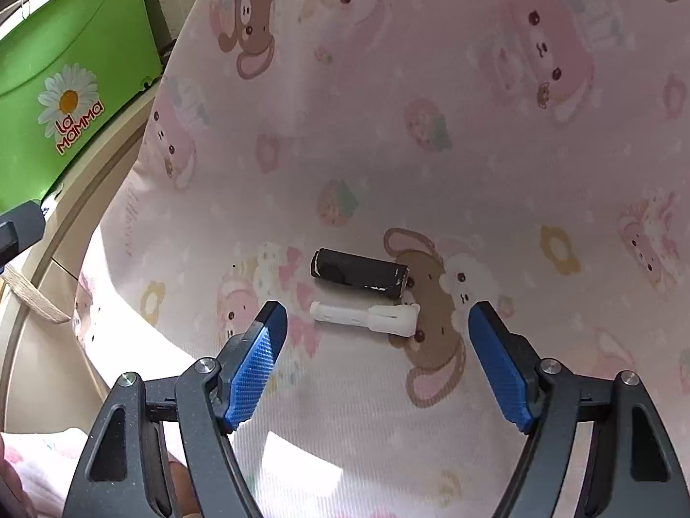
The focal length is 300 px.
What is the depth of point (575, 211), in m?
0.164
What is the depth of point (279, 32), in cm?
14.9
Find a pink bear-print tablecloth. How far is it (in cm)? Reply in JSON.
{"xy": [476, 142], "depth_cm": 15.5}
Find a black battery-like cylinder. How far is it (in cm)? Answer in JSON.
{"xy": [360, 274], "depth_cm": 15.1}
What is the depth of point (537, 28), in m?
0.100
